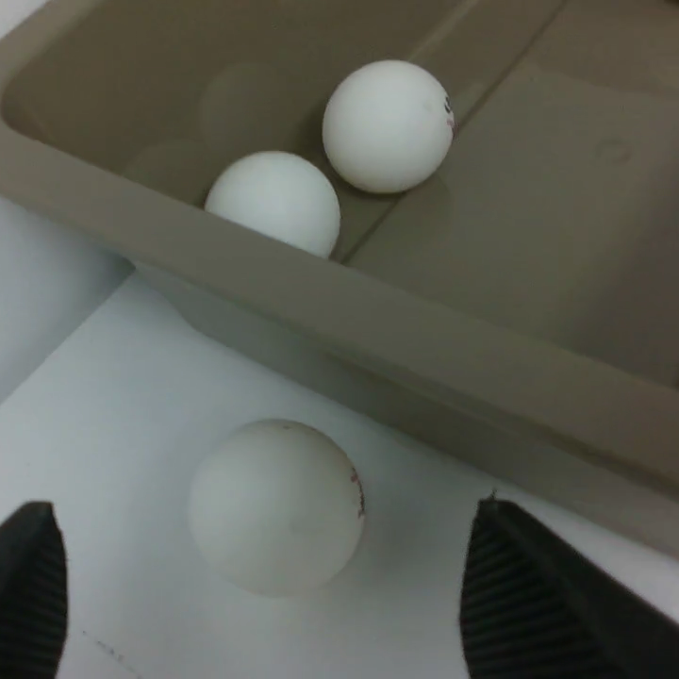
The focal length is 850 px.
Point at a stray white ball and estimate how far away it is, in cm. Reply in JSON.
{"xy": [276, 491], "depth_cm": 17.7}
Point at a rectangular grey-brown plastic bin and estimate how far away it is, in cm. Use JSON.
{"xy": [570, 309], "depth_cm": 23.1}
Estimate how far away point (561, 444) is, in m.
0.111
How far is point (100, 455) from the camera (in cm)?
23.9
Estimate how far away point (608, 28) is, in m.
0.305
